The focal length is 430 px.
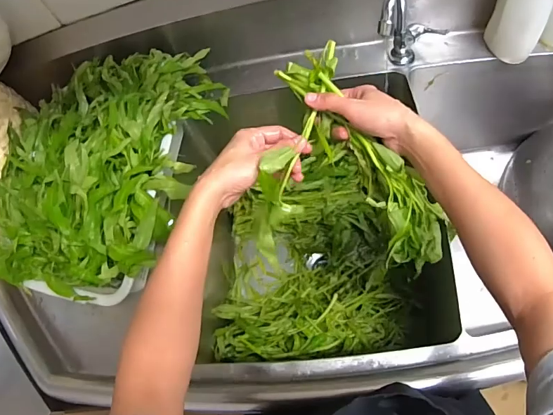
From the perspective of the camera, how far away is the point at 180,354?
0.36m

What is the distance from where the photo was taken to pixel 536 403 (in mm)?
238

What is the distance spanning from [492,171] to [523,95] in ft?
0.66

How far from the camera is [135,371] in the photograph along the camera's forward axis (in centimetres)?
33.0

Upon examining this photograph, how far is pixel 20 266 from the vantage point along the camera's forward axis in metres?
0.53

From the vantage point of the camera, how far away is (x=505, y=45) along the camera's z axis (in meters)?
0.61

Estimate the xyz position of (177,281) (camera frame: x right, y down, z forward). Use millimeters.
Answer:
(-87, 67, 374)

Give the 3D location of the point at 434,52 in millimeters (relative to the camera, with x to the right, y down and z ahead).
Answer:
(287, -270, 697)

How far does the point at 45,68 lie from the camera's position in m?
0.69

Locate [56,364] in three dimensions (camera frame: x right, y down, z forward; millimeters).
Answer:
(-332, 249, 572)

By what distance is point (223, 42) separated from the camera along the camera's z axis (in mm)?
729

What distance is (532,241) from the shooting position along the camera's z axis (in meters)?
0.32

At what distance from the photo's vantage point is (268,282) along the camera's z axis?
96.1cm
